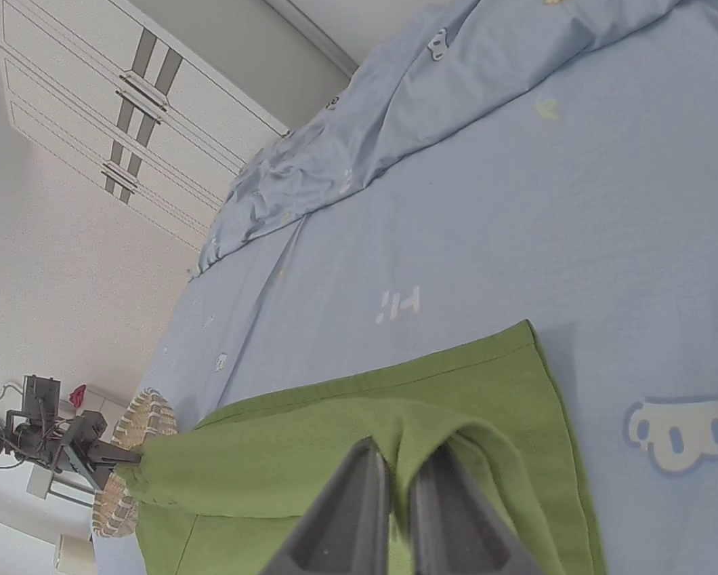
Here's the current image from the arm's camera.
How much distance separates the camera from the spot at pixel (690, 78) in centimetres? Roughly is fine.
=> 16
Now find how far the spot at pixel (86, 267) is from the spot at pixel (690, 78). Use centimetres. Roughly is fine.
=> 312
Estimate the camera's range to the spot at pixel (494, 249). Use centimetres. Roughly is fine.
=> 25
